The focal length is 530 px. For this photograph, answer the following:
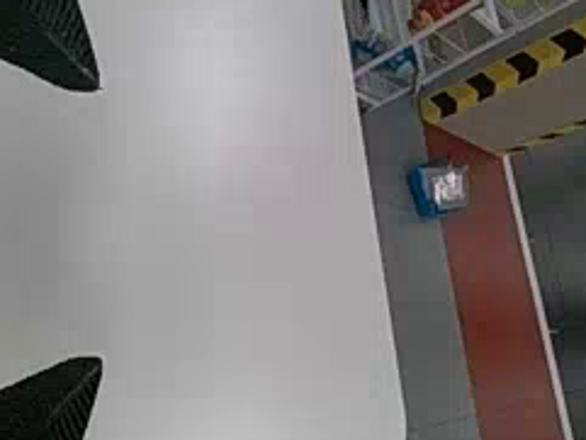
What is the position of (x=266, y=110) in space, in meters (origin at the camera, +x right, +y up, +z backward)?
(-0.024, 0.099, -0.480)

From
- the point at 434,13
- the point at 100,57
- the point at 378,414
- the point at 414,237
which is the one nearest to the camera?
the point at 100,57

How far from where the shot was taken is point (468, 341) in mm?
2185

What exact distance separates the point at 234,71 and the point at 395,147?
1838mm

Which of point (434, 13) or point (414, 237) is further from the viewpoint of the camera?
point (414, 237)

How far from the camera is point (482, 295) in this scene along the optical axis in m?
2.401

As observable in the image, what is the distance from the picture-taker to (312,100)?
533mm

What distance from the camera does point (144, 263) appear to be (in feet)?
1.161

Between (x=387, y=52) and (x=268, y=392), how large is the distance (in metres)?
1.560

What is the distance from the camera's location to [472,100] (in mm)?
2350

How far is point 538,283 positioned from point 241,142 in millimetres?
2872

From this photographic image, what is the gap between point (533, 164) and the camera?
11.271 feet

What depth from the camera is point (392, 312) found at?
188.3 centimetres

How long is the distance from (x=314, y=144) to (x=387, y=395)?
9.65 inches

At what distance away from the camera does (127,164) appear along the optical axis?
36.6 cm

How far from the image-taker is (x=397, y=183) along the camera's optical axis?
2157 millimetres

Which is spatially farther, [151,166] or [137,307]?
[151,166]

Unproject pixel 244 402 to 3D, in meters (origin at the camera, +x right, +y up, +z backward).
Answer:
(-0.034, -0.130, -0.376)

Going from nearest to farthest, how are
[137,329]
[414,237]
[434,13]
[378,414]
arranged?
[137,329] → [378,414] → [434,13] → [414,237]

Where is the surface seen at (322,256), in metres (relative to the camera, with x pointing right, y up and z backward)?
(0.027, -0.033, -0.475)

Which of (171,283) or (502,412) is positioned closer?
(171,283)

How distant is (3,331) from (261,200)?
0.218 metres

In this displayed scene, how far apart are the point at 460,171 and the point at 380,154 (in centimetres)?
38.8
